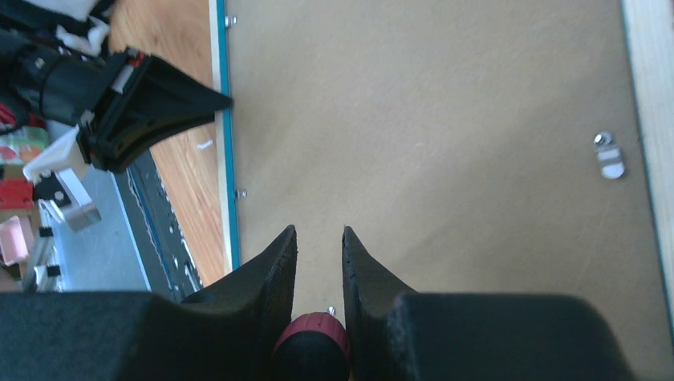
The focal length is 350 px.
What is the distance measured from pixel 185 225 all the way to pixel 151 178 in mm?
116

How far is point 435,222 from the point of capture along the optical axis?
22.1cm

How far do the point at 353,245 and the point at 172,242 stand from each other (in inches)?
15.92

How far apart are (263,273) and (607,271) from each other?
0.561 feet

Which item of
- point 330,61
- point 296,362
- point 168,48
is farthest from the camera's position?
point 168,48

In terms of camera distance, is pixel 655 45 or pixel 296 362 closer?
pixel 296 362

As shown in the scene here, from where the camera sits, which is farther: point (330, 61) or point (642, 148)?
point (330, 61)

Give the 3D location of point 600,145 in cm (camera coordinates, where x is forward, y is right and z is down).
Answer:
(17.0, 13.0, -2.2)

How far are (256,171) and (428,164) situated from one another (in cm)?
17.8

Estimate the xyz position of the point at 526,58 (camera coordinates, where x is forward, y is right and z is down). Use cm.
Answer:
(19.0, 10.5, -7.3)

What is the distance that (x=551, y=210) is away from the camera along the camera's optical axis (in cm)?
18.3

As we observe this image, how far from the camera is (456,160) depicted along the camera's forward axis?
213 mm

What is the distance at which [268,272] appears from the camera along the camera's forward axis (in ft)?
0.30

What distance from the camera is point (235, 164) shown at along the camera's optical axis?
1.171ft

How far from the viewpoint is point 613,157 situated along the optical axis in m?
0.17

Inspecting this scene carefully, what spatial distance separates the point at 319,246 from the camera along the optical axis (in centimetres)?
28.1

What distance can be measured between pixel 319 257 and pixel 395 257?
0.230ft

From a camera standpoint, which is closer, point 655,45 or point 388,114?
point 655,45

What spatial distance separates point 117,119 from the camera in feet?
0.90

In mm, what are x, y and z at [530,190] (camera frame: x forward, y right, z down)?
(189, 106, 0)

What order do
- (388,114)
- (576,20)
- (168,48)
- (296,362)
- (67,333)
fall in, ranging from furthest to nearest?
1. (168,48)
2. (388,114)
3. (576,20)
4. (296,362)
5. (67,333)

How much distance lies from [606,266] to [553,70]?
0.10m

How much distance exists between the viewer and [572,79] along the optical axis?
17.8cm
